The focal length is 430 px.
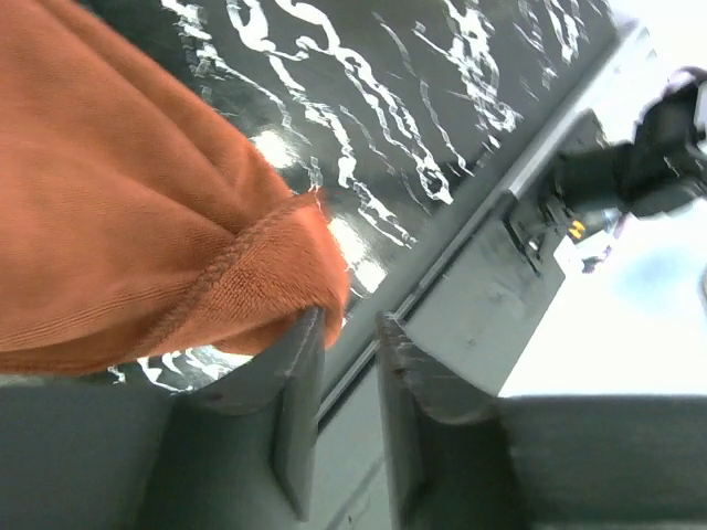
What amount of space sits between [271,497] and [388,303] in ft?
0.832

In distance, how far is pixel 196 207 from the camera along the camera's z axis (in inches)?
9.16

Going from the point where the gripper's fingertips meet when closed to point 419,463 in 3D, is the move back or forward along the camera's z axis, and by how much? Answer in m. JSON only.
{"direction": "back", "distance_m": 0.089}

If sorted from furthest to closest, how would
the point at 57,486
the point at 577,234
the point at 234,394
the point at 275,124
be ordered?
1. the point at 577,234
2. the point at 275,124
3. the point at 234,394
4. the point at 57,486

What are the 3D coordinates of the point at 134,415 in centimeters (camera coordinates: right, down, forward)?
(-1.7, 1.1, 3.3)

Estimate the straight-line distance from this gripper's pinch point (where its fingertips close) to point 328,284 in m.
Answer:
0.017

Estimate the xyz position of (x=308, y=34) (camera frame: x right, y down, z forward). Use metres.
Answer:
(-0.032, -0.160, 0.292)

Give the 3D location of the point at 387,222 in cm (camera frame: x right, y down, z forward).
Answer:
(2.4, -3.5, 32.2)

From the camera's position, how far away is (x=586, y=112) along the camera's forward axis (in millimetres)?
467

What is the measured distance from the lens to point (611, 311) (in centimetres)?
49.1

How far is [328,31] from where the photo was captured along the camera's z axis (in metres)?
0.301

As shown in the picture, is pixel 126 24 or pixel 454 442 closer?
pixel 454 442

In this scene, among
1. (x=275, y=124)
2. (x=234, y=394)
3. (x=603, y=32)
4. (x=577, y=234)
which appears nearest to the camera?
(x=234, y=394)

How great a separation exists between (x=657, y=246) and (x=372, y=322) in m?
0.458

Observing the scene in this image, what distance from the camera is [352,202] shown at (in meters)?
0.306

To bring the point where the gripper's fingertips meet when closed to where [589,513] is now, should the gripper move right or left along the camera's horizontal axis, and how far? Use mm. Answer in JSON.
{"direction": "right", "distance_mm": 18}

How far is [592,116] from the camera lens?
0.474 meters

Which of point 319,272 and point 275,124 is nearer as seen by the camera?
point 319,272

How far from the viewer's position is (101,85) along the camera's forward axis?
0.702ft

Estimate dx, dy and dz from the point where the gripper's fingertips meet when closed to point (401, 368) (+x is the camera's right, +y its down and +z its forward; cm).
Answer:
(1.2, 0.2, -5.6)

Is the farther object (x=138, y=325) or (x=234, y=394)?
(x=138, y=325)

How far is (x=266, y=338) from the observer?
0.171 meters

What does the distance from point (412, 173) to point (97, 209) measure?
219mm

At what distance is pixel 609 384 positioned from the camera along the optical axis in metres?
0.478

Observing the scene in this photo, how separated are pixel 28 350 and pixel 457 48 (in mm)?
374

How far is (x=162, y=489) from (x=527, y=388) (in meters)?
0.423

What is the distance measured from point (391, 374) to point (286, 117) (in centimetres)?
22.5
